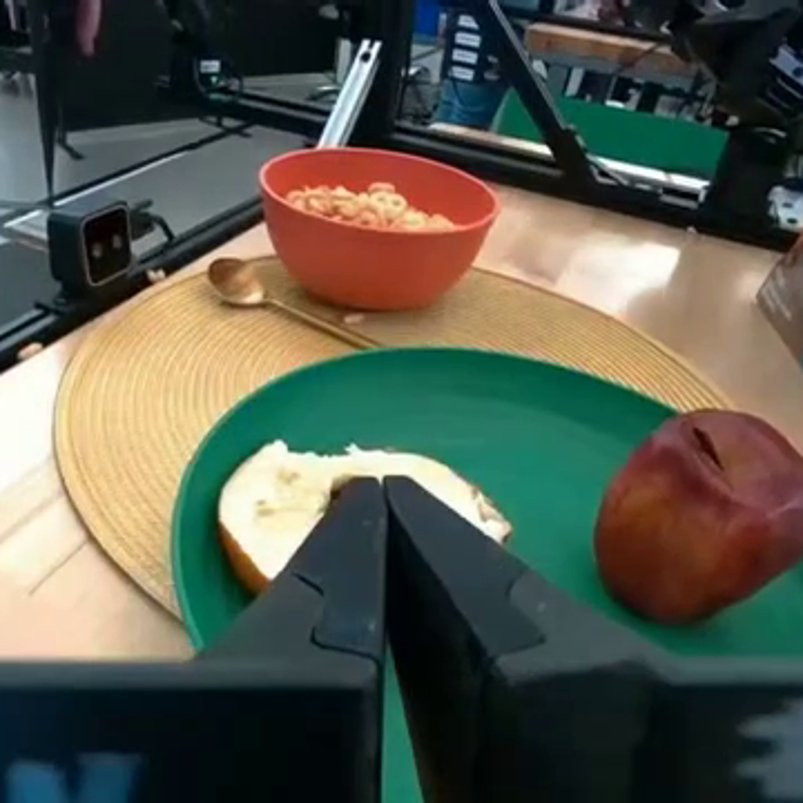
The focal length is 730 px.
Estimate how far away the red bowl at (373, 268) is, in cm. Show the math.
True span: about 12.8 cm
Edge pixels: (268, 228), (489, 228)
Span in pixels = 489 - 268 = 221 px
Distance from the camera = focal length * true span / span in pixels = 730 * 12.8 / 221 = 42.3 cm
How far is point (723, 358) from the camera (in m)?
0.47
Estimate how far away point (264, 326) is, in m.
0.44
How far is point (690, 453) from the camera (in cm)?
24.3
